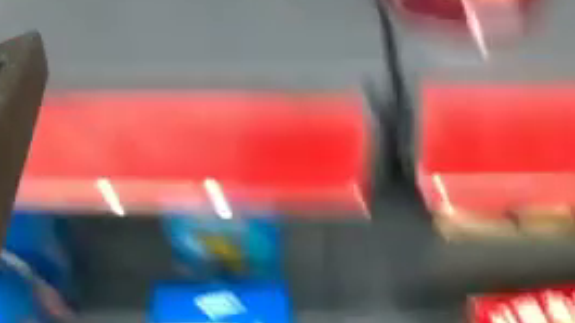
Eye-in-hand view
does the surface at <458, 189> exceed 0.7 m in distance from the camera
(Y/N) N.
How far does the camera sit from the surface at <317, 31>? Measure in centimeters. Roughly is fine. 28 cm.
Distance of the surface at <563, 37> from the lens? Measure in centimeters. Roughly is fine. 27 cm.
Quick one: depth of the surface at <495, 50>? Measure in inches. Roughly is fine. 11 in.
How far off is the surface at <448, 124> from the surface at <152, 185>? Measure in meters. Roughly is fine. 0.12 m.
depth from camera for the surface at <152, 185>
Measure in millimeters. 281 mm.
